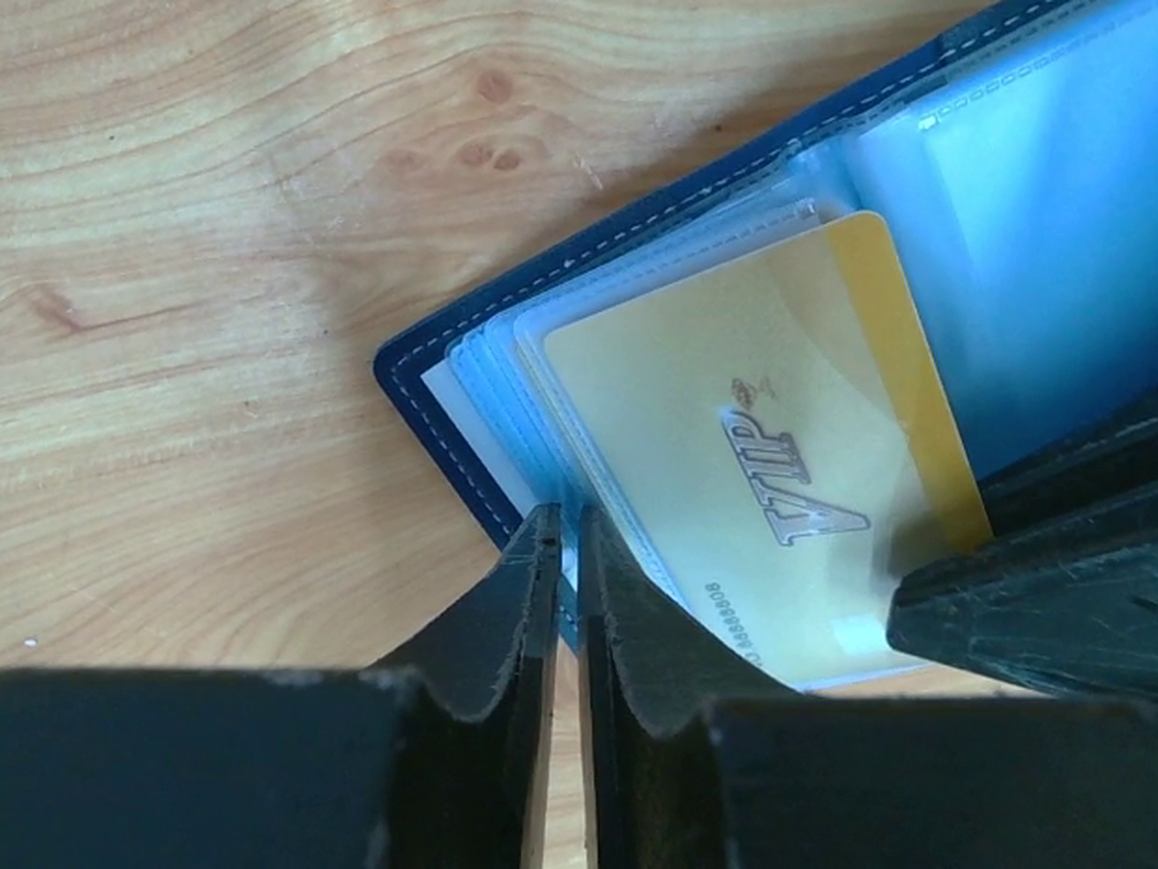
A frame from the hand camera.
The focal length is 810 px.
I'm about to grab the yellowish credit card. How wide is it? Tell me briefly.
5.5 cm or so.
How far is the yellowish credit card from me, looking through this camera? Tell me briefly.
Close to 12.9 cm.
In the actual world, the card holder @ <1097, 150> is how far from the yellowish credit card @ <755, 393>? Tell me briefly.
About 6.2 cm.
